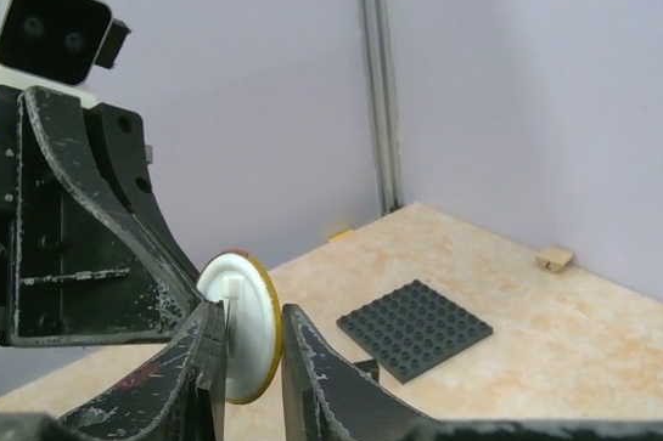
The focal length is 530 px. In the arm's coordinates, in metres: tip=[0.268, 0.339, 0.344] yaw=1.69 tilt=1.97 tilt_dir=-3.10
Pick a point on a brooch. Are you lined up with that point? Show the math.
Brooch: pixel (245, 283)
Where the gripper would land if lowered vertically: (253, 317)
Offset right in the image ≈ -0.001 m
Offset up in the image ≈ 0.001 m
Image right, in the arm's axes = (cos(yaw), sin(yaw)) = (cos(1.69), sin(1.69)) = (-0.119, 0.993)
Image up, in the arm's axes = (-sin(yaw), cos(yaw)) = (-0.993, -0.119)
Move = offset right × image right + offset up × image up = -0.001 × (-0.119, 0.993) + 0.001 × (-0.993, -0.119) = (-0.001, -0.001) m
Target = tip + move = (0.268, 0.339) + (-0.001, -0.001) = (0.267, 0.338) m
Length of the move = √((-0.001)² + (-0.001)²) = 0.001 m
Lined up (within 0.02 m)? 0.001 < 0.02, so yes
